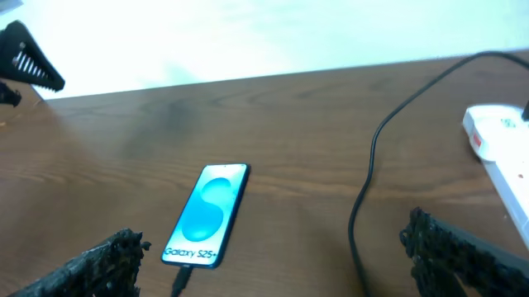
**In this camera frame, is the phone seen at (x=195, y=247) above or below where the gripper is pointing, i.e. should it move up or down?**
down

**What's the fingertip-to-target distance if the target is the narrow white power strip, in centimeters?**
30.8

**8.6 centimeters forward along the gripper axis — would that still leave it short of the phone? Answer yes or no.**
Yes.

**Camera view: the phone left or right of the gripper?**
left

